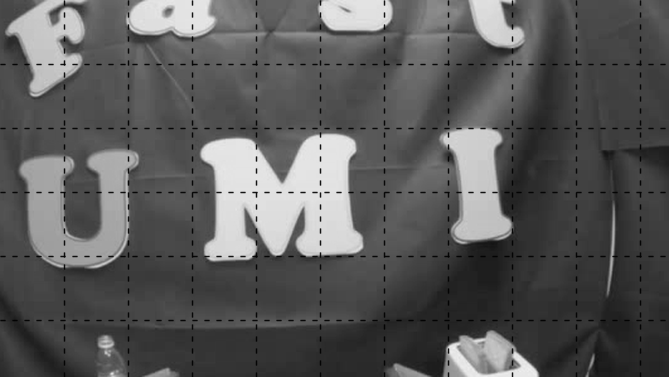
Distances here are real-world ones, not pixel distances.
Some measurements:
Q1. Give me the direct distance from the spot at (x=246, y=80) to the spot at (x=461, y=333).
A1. Roughly 881 millimetres.

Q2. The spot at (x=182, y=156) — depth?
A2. Roughly 861 millimetres.

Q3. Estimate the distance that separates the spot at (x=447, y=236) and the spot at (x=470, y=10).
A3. Roughly 753 millimetres.

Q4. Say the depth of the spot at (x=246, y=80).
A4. Roughly 919 millimetres.

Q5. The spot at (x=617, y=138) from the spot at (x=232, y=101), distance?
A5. Roughly 1076 millimetres.

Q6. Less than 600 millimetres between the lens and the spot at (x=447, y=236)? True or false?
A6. False.

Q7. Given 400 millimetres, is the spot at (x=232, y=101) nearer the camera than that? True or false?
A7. False.

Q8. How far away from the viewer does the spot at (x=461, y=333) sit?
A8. Roughly 918 millimetres.

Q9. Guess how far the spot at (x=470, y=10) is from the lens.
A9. Roughly 1050 millimetres.

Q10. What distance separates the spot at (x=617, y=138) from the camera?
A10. Roughly 957 millimetres.

